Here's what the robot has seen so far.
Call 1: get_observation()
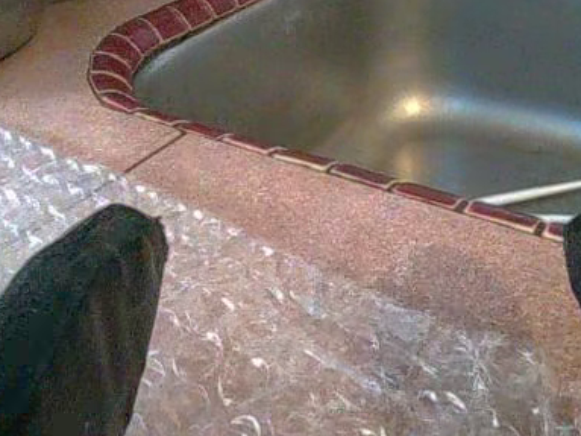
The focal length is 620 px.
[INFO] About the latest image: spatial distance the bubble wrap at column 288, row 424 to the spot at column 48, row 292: 5.3 centimetres.
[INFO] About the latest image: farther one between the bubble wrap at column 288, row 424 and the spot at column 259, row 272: The spot at column 259, row 272.
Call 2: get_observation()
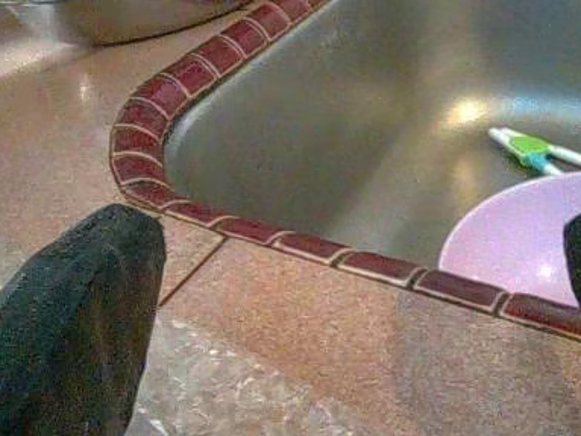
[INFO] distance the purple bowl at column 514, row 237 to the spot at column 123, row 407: 24.0 centimetres.
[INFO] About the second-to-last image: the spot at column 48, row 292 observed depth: 7.0 centimetres.
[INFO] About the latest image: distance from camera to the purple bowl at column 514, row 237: 28.6 centimetres.
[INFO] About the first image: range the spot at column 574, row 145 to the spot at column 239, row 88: 24.9 centimetres.
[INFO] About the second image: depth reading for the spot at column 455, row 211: 38.0 centimetres.
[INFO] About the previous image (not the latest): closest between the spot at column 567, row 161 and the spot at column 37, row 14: The spot at column 37, row 14.
